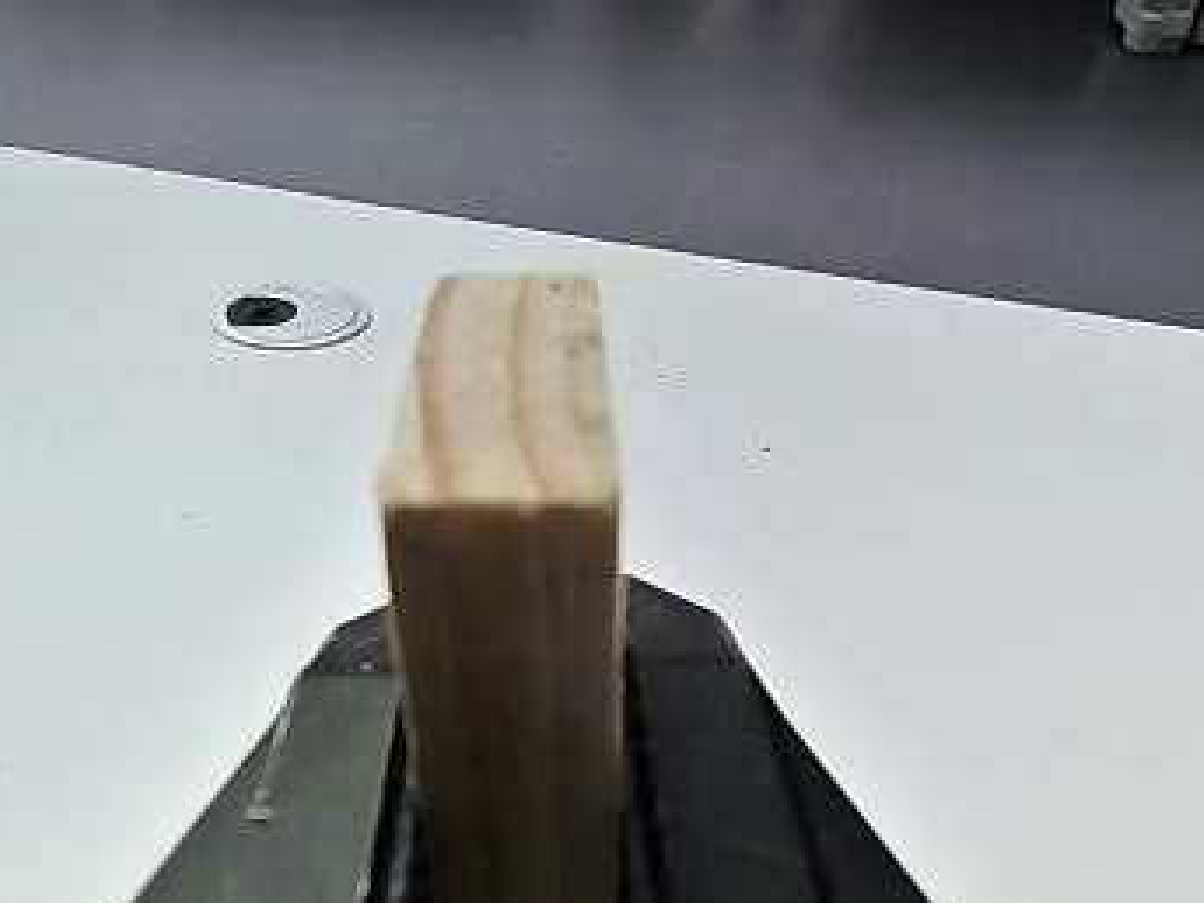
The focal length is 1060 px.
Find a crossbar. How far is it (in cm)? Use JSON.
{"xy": [505, 509], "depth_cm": 5.7}
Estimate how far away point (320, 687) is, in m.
0.075
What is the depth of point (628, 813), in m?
0.067
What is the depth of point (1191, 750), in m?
0.224
